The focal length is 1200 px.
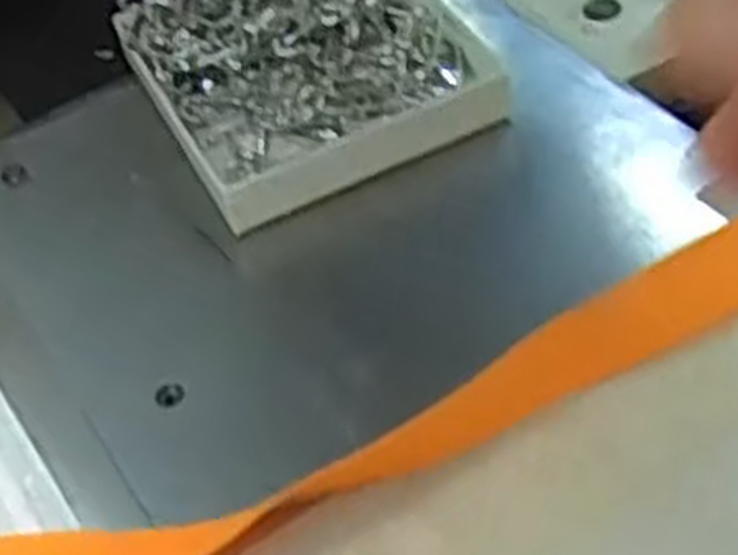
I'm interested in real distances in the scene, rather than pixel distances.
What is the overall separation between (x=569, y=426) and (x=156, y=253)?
178mm

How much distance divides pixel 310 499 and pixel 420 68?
20.6cm

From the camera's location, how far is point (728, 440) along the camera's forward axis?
334mm

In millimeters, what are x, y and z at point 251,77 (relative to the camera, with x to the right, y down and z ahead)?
(-48, -81, 498)

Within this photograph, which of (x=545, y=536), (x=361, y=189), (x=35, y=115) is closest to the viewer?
(x=545, y=536)

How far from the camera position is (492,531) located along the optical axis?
1.118ft

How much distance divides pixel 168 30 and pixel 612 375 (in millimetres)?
254

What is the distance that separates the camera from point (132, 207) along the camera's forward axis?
18.57 inches

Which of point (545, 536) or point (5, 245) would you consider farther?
point (5, 245)

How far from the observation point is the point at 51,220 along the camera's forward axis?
1.553ft

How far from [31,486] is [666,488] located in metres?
0.195

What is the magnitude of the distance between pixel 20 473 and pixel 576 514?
17.4cm

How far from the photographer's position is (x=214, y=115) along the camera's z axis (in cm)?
49.1

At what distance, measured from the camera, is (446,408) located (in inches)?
14.11

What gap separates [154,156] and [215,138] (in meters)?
0.025

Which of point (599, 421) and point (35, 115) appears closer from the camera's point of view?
point (599, 421)

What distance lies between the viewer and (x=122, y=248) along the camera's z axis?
1.496 feet

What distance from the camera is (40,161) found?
0.503m

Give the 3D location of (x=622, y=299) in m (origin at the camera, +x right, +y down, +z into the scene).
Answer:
(0.075, 0.007, 0.355)

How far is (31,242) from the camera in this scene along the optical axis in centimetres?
46.7

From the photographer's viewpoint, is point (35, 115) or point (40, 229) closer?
point (40, 229)

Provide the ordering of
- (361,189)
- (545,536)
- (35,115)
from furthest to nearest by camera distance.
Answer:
(35,115) → (361,189) → (545,536)

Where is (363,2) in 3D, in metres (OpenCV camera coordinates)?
(-0.002, -0.114, 0.510)
